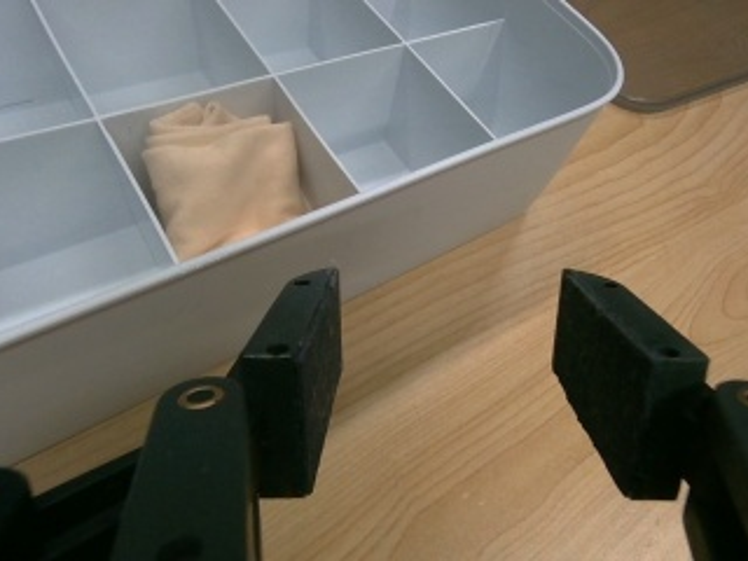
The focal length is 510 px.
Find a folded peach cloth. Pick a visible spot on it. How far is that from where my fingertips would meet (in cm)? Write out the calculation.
Where the fingertips would meet: at (445, 314), depth ≈ 11.4 cm
Folded peach cloth: at (223, 176), depth ≈ 17.3 cm
Ahead = object depth - fingertip depth = 17.3 - 11.4 = 5.9 cm
Right of the fingertips ≈ -7.1 cm
Down from the fingertips ≈ -4.3 cm
Total distance = sqrt(ahead^2 + right^2 + down^2) = sqrt(5.9^2 + (-7.1)^2 + (-4.3)^2) = 10.2 cm
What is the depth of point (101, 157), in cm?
17.1
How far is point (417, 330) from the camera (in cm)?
21.1
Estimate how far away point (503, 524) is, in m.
0.178
